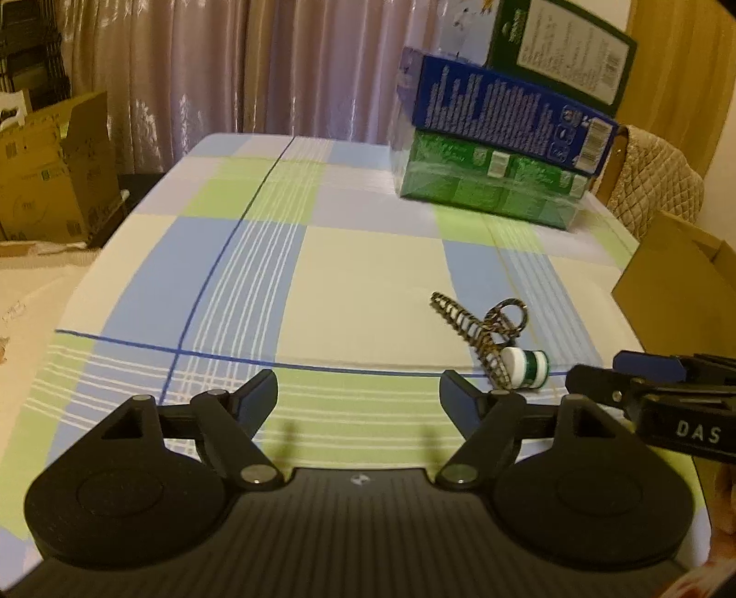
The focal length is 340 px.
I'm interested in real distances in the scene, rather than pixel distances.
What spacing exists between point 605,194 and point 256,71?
1.183 meters

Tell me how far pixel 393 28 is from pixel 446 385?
4.415 ft

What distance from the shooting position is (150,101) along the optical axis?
3.605 ft

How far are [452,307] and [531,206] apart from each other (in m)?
0.239

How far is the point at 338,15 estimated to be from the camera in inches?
37.92

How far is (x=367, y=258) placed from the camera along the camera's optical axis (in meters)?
0.327

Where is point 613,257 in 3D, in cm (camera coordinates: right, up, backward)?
(38.6, 5.3, -41.8)

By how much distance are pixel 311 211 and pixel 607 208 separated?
62.9 centimetres

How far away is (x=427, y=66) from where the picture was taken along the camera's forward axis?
30.5 cm

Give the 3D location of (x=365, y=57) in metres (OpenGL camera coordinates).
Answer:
(0.019, 0.890, -1.082)

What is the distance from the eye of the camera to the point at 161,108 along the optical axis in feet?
3.729

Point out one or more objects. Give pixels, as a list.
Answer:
- quilted chair (658, 180)

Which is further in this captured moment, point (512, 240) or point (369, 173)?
point (369, 173)

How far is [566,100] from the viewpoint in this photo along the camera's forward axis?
31.0 centimetres

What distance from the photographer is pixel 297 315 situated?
0.263 m

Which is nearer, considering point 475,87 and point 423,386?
point 423,386

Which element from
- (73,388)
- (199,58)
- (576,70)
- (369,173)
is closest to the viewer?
(73,388)

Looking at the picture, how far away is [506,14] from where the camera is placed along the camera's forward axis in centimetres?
25.4
